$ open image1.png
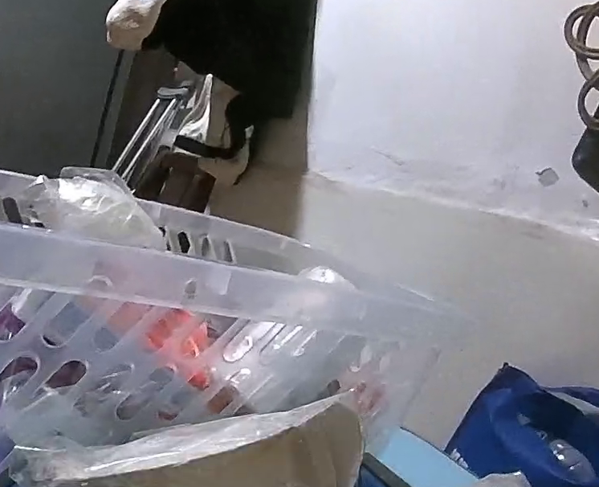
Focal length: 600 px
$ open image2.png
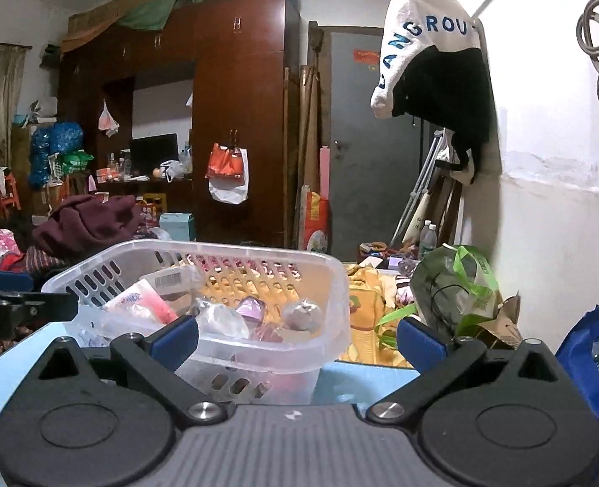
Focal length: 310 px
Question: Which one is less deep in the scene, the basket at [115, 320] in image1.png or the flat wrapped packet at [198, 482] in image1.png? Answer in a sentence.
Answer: When the basket at [115, 320] in image1.png and the flat wrapped packet at [198, 482] in image1.png are compared by distance to the camera, the closer is the flat wrapped packet.

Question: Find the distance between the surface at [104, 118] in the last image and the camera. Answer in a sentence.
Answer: Relative to the camera, the surface at [104, 118] in the last image sits at a depth of 258.2 centimetres.

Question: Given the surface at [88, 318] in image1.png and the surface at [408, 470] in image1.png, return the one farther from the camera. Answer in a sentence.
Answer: Of the surface at [88, 318] in image1.png and the surface at [408, 470] in image1.png, the camera is farther from the surface at [408, 470] in image1.png.

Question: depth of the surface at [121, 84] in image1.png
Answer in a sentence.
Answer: Along the camera's viewing axis, the surface at [121, 84] in image1.png is 267.8 centimetres out.

